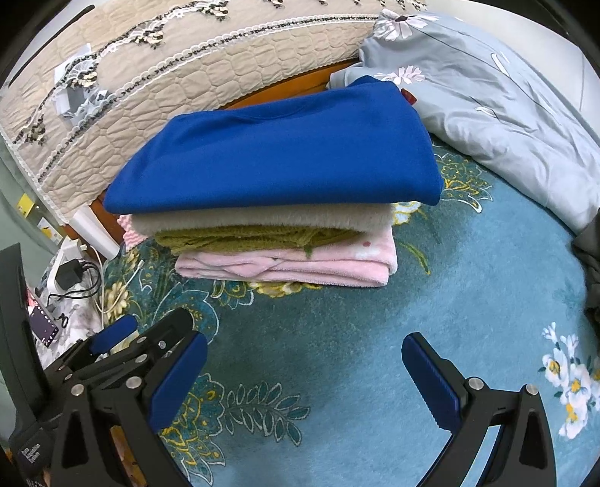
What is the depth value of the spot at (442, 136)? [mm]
Roughly 393 mm.

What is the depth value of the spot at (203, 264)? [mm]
Roughly 303 mm.

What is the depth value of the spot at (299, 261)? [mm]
Roughly 270 mm.

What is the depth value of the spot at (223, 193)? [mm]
Roughly 198 mm.

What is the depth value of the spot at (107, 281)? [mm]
Roughly 380 mm.

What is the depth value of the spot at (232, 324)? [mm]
Roughly 277 mm.

